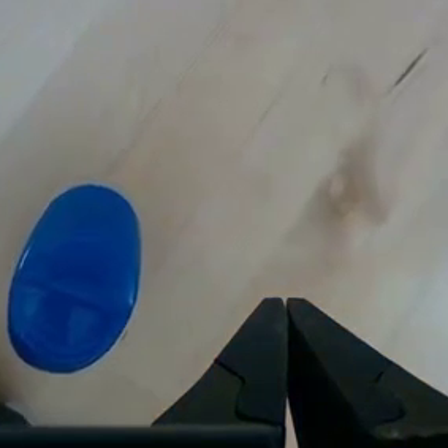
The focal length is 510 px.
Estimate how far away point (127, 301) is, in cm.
19.4
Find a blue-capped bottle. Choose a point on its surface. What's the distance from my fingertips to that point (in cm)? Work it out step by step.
Where the fingertips would meet: pixel (278, 324), depth ≈ 11.0 cm
Blue-capped bottle: pixel (75, 277), depth ≈ 18.7 cm
Ahead = object depth − fingertip depth = 18.7 − 11.0 = 7.7 cm
Right of the fingertips ≈ -6.7 cm
Down from the fingertips ≈ -0.3 cm
Distance = √(ahead² + right² + down²) = √(7.7² + (-6.7)² + (-0.3)²) = 10.2 cm
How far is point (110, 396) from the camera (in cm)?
29.1
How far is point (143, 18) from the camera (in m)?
0.257
